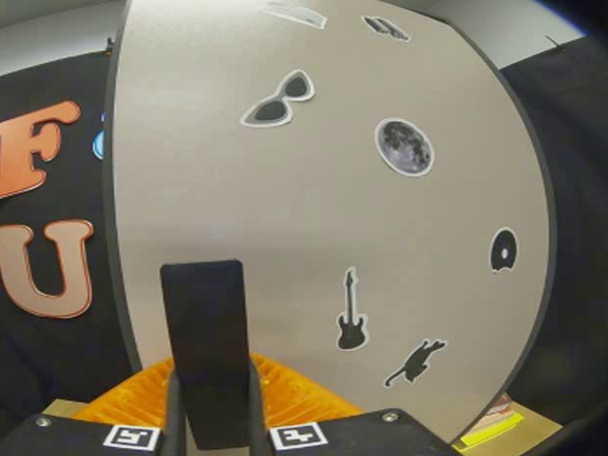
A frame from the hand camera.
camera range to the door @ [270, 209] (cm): 15.9
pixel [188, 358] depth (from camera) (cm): 10.6
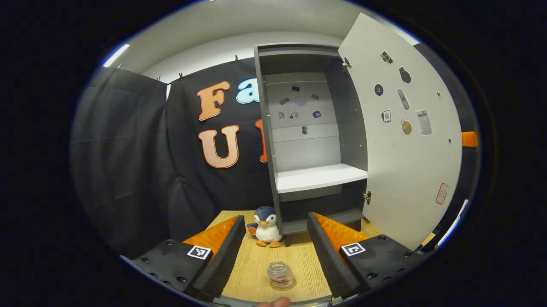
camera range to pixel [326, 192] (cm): 69.7
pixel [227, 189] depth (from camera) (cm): 93.1
